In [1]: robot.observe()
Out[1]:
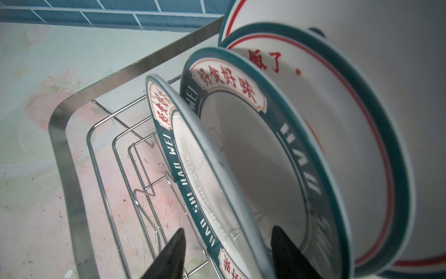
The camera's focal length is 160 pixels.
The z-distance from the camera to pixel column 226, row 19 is 4 in.
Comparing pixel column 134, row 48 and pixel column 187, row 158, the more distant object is pixel column 134, row 48.
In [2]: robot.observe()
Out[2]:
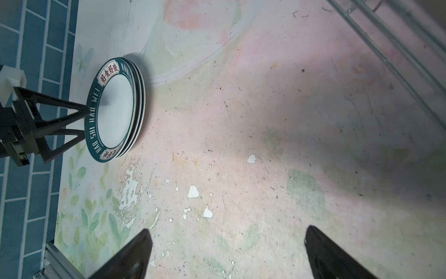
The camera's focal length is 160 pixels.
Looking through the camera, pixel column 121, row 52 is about 13 in away.
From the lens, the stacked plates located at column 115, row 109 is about 12 in away.
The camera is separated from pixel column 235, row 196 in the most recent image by 8 in.
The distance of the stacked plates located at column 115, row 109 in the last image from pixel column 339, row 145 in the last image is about 15 in.
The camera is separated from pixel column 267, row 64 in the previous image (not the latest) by 4 in.
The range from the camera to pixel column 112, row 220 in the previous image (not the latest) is 9 in.
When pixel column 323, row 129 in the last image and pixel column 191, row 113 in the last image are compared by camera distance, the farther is pixel column 191, row 113 in the last image.
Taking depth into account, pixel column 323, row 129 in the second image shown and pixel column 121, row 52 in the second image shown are 16 in apart.
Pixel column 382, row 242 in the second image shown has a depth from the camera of 5 in.
